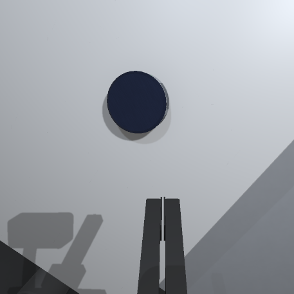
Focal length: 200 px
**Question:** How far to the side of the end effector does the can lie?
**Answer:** Left: 3.5 cm

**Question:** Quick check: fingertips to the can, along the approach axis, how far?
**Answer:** Around 18.2 cm

